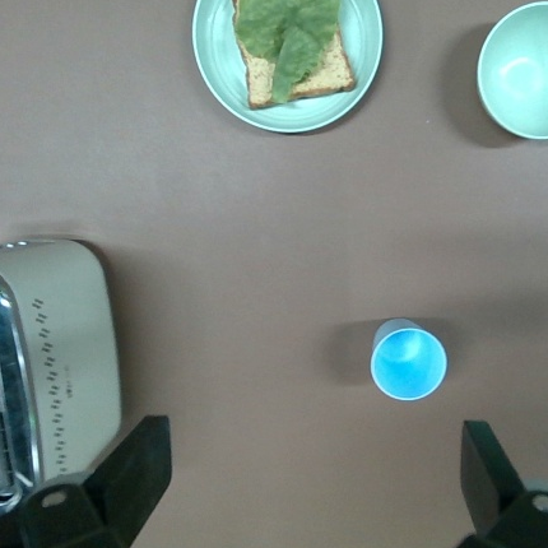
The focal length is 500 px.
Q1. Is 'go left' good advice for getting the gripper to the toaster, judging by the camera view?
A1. Yes.

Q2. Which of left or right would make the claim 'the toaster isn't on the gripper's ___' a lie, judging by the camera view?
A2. Left.

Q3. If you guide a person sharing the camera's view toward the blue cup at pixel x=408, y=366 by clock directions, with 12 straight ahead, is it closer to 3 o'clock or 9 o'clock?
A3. 3 o'clock.

